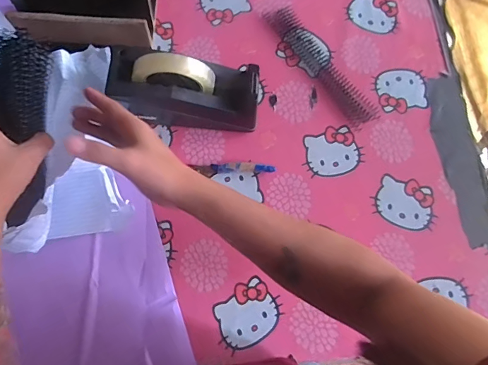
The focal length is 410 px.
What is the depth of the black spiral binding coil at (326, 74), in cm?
65.1
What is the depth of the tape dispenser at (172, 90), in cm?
56.6
